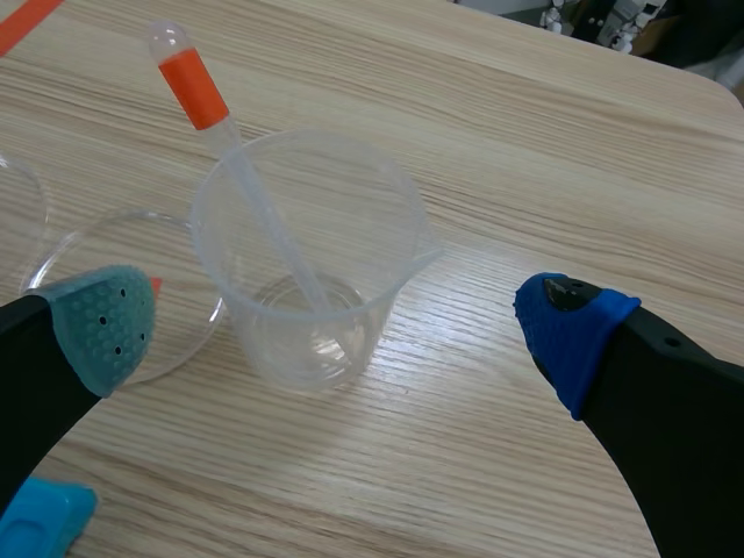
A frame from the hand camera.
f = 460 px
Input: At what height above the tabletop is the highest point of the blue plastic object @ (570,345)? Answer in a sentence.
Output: Its top is 14 centimeters up.
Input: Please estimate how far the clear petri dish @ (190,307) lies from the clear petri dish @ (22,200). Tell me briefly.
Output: About 11 centimeters.
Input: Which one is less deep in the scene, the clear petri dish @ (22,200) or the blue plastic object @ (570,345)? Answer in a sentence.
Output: The blue plastic object is in front.
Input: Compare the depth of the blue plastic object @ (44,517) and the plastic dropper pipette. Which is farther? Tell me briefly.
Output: Probably the blue plastic object.
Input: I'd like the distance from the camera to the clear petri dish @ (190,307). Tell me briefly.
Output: Roughly 22 centimeters.
